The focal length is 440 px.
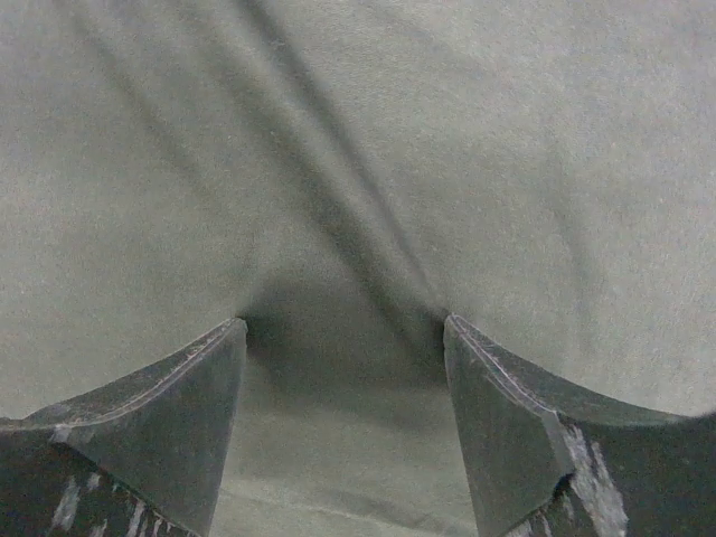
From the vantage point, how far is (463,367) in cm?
12.0

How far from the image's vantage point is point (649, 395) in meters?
0.158

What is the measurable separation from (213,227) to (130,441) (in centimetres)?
8.1

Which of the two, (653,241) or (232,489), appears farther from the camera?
(232,489)

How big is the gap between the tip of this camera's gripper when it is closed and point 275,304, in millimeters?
24

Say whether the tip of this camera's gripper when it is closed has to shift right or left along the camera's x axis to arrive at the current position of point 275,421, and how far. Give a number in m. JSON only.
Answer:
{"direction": "left", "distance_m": 0.025}

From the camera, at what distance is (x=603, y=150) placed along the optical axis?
0.136 m

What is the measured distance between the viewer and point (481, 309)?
0.490ft

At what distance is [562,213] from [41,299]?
178mm

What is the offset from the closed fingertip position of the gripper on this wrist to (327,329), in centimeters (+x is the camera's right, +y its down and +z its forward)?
(-0.6, 0.1, 0.3)

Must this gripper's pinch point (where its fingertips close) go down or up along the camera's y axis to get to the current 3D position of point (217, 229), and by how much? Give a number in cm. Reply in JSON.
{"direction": "up", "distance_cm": 3.3}

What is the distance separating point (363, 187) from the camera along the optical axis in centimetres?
13.8

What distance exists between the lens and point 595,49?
0.129 metres

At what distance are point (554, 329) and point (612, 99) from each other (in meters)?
0.076

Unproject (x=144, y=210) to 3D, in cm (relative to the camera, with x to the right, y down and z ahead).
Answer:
(-7.0, -1.9, 14.2)

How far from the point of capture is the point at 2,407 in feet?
0.528

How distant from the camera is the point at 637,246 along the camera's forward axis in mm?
144

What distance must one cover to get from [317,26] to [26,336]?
0.473 ft

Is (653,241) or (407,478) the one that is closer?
(653,241)

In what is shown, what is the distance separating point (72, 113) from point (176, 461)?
0.110 metres

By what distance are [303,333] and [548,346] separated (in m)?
0.086

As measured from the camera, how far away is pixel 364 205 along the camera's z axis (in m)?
0.140

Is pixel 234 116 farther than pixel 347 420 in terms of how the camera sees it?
No

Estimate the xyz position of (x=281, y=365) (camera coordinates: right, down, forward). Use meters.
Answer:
(-0.028, 0.033, 0.155)

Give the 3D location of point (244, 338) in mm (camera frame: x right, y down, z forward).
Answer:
(-39, 23, 147)
